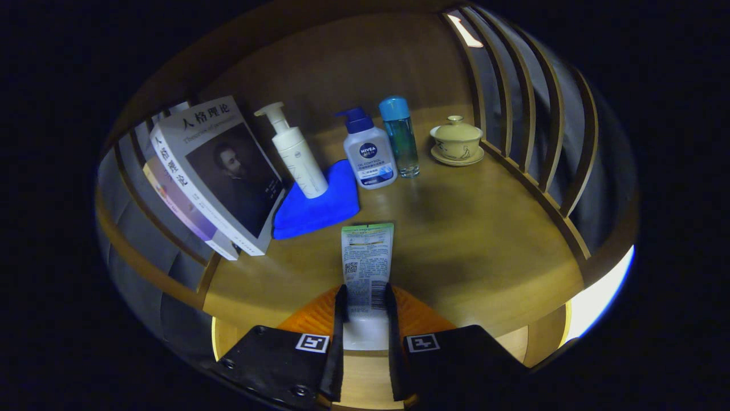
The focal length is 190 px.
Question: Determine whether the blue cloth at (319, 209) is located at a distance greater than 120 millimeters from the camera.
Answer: Yep.

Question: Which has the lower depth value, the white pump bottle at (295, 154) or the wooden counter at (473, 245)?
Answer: The wooden counter.

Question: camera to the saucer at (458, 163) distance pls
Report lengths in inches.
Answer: 9.7 inches.

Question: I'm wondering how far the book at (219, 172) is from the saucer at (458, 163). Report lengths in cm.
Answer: 33.4 centimeters.

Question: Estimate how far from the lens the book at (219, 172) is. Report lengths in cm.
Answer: 18.0 centimeters.

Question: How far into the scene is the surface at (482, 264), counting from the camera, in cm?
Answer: 14.7 centimeters.

